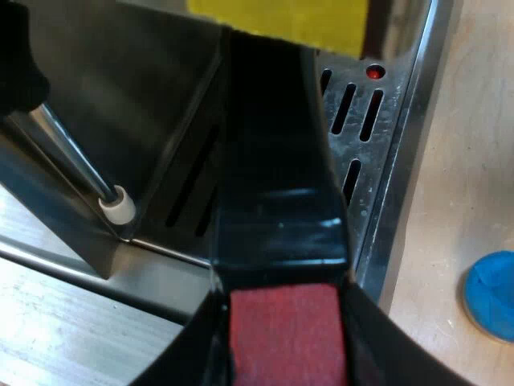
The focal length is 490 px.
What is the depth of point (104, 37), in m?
0.190
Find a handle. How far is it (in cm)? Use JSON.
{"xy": [273, 161], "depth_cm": 10.2}
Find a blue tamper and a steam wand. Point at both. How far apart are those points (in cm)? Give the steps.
Blue tamper: pixel (491, 293), depth: about 26.0 cm
Steam wand: pixel (72, 157), depth: about 17.3 cm
Difference across the image: about 19.9 cm
Depth difference = 26.0 - 17.3 = 8.7 cm
Distance = sqrt(difference across the image^2 + depth difference^2) = sqrt(19.9^2 + 8.7^2) = 21.7 cm
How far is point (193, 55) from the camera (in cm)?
26.7
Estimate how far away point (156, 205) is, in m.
0.248
